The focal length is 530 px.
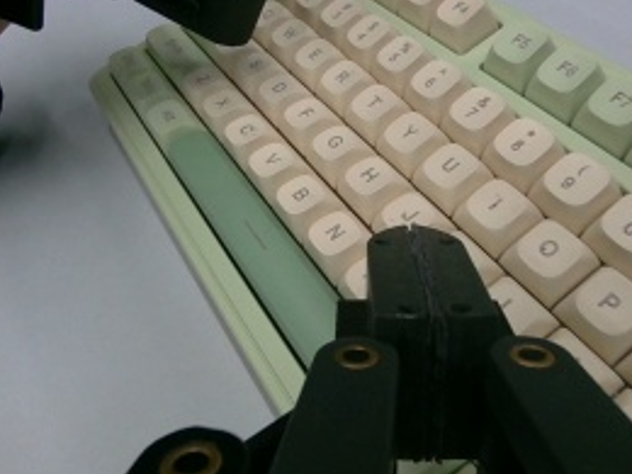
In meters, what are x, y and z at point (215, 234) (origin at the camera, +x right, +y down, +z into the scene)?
(-0.031, -0.001, 0.170)

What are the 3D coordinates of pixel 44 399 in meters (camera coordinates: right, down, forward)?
(-0.087, 0.053, 0.178)

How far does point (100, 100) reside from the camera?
0.231 meters

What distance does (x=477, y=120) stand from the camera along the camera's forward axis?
0.152 metres

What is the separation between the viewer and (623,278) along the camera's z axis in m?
0.117

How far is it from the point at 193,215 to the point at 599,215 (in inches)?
4.74

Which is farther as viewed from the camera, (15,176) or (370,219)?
(15,176)

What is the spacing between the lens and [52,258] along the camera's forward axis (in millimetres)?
214

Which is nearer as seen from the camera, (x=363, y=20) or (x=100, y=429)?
(x=100, y=429)

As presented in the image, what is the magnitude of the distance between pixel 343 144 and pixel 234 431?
0.091m

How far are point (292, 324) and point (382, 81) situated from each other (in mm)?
92

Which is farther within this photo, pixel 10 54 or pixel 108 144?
pixel 10 54

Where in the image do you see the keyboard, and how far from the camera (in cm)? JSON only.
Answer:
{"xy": [528, 149], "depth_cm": 14.1}

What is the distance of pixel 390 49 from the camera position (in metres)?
0.180

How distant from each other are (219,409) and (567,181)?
0.118 meters

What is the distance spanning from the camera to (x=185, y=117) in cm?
19.8

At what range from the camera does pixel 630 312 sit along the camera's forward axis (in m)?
0.112

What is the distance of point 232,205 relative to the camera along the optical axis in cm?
16.8
